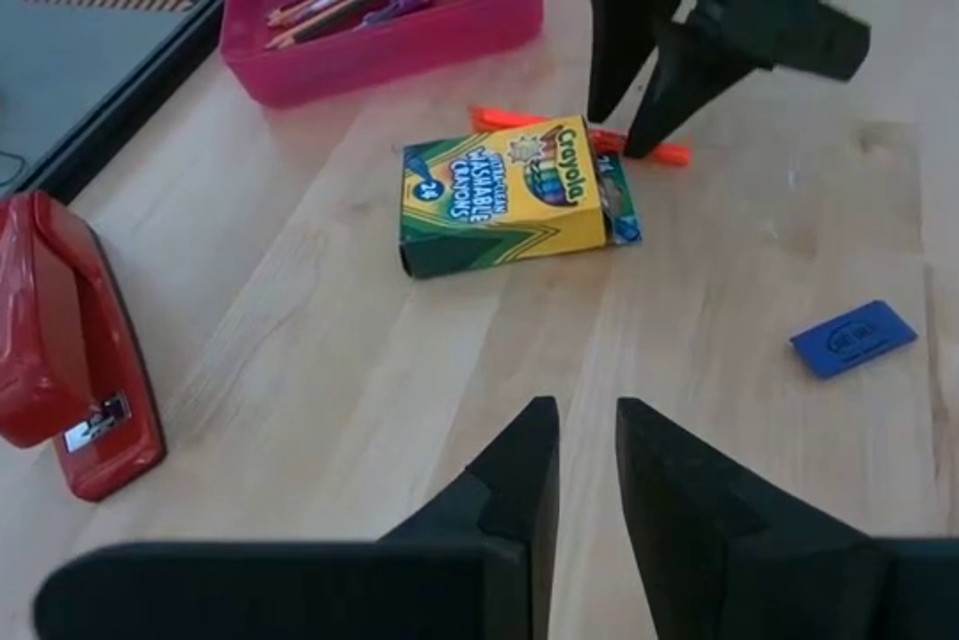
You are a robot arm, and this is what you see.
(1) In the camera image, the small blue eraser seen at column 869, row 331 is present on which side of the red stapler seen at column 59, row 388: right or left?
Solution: right
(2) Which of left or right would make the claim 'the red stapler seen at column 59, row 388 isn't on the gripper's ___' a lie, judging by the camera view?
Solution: left
